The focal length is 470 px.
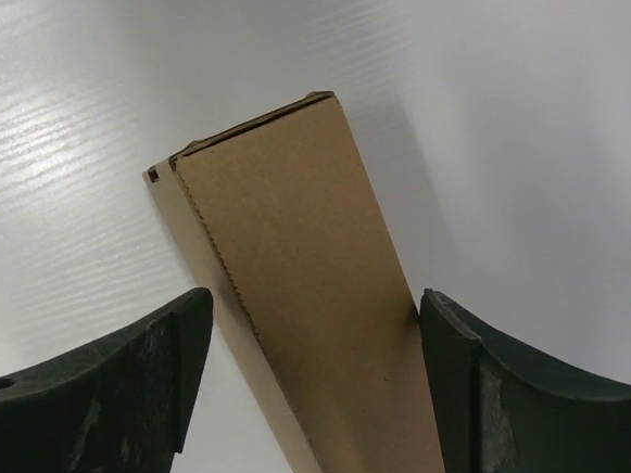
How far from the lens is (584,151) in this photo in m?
0.235

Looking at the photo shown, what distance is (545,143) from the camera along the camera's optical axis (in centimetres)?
23.1

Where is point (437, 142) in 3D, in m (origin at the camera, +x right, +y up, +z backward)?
(0.059, 0.045, -0.225)

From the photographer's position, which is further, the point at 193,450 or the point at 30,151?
the point at 193,450

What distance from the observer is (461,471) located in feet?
0.338

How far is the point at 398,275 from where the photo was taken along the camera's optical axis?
0.145m

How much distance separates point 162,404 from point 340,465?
0.205 feet

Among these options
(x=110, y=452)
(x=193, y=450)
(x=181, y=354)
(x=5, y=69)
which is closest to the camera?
(x=110, y=452)

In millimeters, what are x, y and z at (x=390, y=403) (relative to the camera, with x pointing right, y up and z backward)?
(24, -52, -147)

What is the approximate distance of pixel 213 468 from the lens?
0.252 meters

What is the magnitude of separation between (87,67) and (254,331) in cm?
14.5

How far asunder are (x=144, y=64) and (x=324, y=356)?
14.8 cm

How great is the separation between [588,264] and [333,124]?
191 millimetres

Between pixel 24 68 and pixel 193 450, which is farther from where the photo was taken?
pixel 193 450

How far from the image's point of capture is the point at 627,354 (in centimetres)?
26.7

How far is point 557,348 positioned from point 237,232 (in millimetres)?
218

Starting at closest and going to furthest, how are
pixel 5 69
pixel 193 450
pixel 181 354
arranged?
pixel 181 354 < pixel 5 69 < pixel 193 450

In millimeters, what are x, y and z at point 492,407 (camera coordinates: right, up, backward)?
(31, -30, -81)

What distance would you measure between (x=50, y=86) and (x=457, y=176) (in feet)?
0.613

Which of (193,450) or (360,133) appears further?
(193,450)

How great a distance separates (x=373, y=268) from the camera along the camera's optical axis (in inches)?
5.56

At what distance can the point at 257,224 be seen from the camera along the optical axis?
0.126 m

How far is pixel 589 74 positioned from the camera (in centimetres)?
22.6
